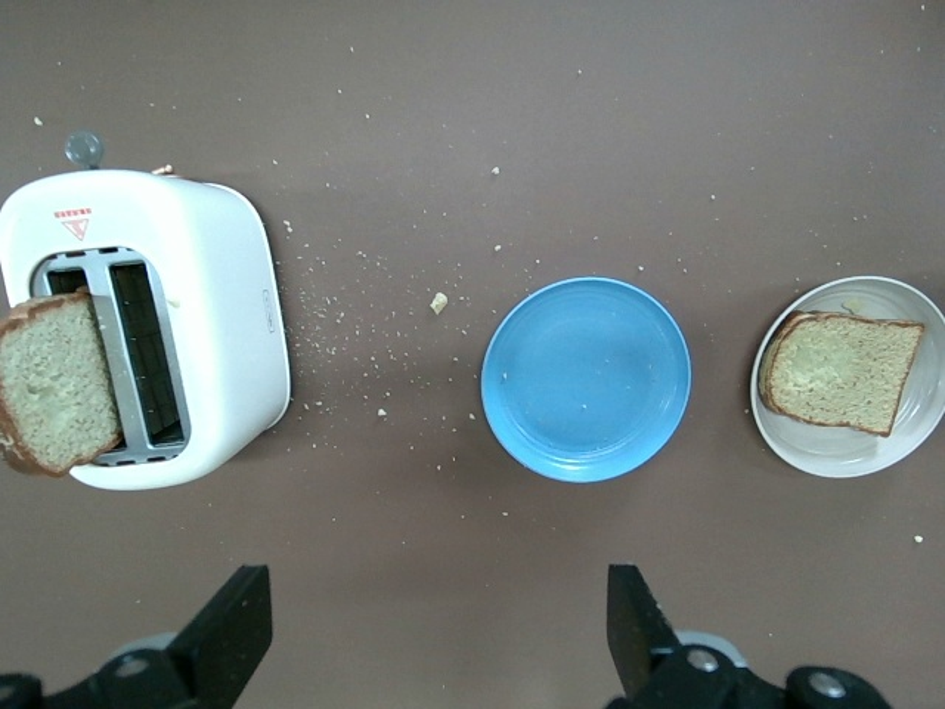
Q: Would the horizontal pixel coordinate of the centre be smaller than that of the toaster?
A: no
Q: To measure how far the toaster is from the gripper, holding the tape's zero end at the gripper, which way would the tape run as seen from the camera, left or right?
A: left
